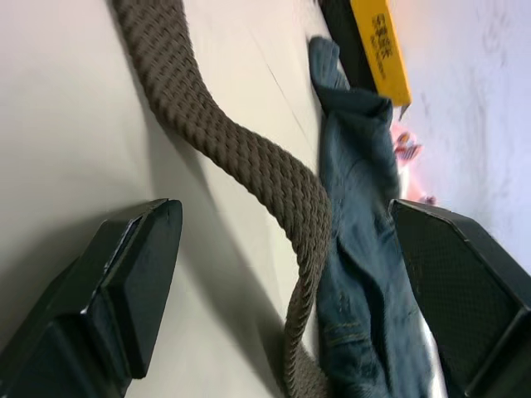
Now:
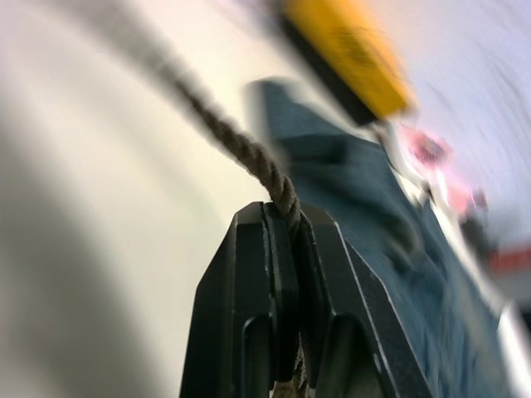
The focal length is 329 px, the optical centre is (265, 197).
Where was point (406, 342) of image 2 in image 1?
on the gripper
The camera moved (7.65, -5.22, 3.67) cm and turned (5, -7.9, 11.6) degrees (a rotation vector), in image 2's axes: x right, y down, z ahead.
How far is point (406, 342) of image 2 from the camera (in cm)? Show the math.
Same point in image 1: it moves with the camera, so can't triangulate
Estimated depth ≈ 5.7 cm
